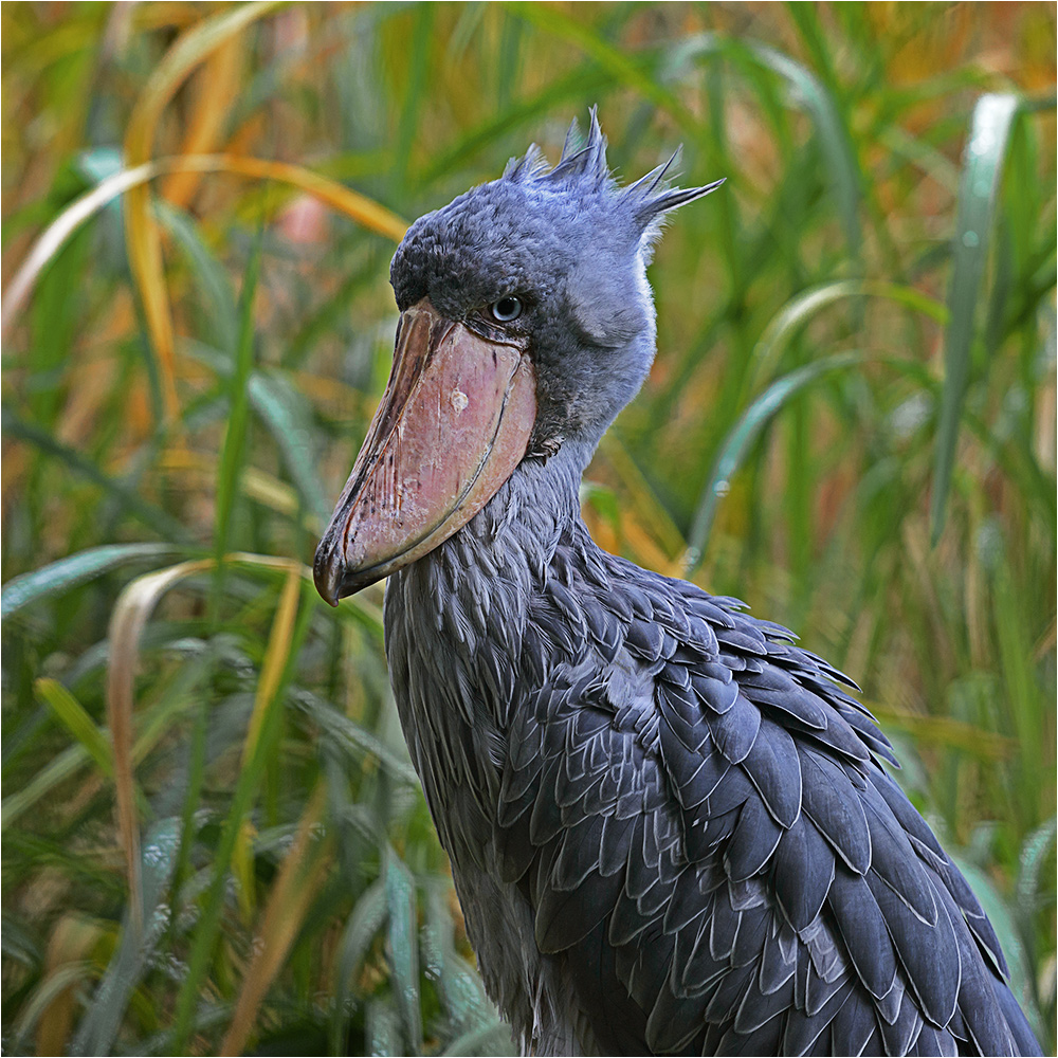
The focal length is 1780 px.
| width of the yellow grass blade located at x=123, y=701 | 0.6 inches. |
| depth of the yellow grass blade located at x=123, y=701 | 44.0 inches. |
